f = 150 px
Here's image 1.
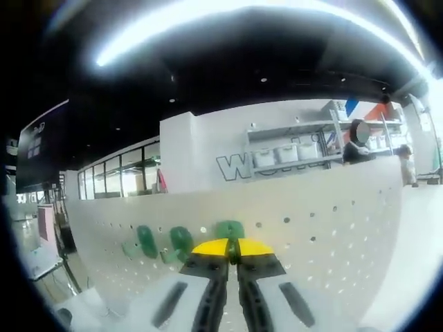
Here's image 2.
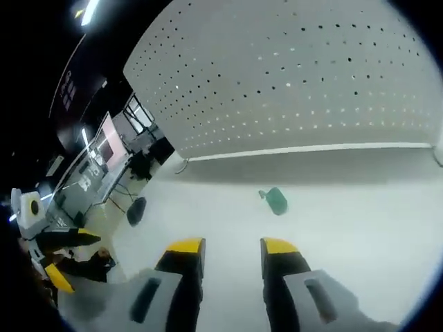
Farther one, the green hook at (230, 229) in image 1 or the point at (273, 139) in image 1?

the point at (273, 139) in image 1

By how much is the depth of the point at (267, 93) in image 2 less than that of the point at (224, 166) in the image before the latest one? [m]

2.47 metres

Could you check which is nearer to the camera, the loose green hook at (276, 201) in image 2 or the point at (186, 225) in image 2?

the loose green hook at (276, 201) in image 2

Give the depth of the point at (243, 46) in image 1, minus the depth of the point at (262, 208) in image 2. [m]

1.22 metres

